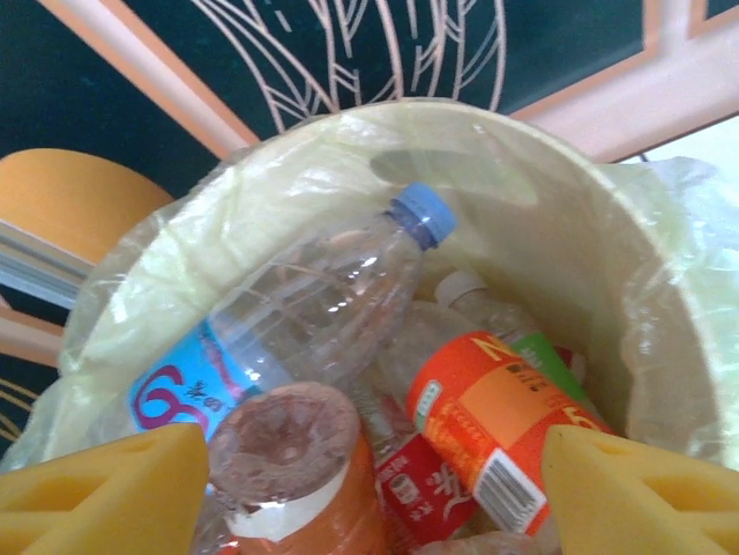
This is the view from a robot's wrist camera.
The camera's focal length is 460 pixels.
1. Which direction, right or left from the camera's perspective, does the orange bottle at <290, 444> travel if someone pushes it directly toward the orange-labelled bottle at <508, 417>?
right
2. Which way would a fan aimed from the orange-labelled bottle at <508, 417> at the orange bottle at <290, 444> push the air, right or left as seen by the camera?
left
